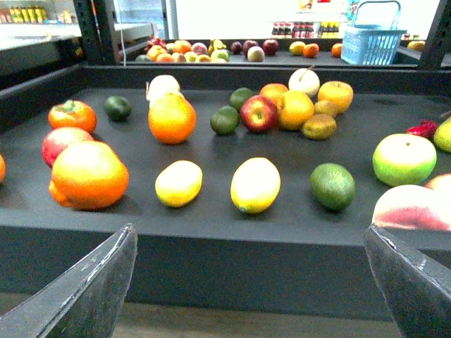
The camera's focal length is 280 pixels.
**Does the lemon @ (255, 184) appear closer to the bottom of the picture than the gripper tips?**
nope

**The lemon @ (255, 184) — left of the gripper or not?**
nope

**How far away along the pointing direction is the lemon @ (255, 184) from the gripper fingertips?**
235mm

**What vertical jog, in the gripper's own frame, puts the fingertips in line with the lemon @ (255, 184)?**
down: 129mm

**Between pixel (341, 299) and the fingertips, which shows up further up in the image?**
the fingertips

